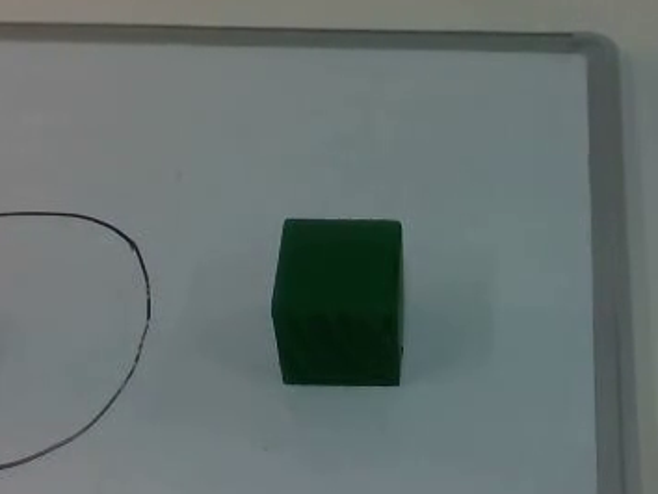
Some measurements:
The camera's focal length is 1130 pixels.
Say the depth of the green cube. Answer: 44.6 centimeters, roughly.
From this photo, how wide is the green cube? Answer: Just about 5.0 centimeters.
